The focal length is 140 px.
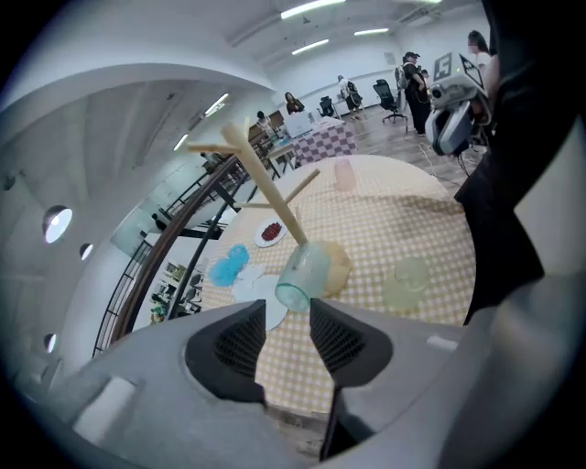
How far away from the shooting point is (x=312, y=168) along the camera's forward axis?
750 millimetres

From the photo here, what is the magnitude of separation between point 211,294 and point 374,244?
593mm

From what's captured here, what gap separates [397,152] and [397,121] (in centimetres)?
206.0

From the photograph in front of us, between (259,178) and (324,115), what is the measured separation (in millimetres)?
6678

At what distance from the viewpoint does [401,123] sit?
92.48 inches

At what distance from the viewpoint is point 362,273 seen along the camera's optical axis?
292 mm

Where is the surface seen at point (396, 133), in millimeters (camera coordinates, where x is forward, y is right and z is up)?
(2153, 2280, 2122)

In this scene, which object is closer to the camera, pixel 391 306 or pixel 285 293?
pixel 285 293

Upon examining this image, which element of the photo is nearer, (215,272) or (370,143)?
(215,272)

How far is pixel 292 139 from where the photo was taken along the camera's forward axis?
1567mm

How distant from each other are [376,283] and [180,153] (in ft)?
23.20

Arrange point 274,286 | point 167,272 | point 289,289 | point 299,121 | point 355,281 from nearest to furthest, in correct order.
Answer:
point 289,289 → point 355,281 → point 274,286 → point 299,121 → point 167,272

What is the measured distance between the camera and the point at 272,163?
1660 millimetres

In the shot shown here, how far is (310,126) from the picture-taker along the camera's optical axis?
152.1 centimetres

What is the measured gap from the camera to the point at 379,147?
2.08 meters

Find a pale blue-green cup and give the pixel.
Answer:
(305, 275)

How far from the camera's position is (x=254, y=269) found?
44.6cm

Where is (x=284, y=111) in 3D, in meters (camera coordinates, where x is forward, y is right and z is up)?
(4.755, -0.223, 5.110)
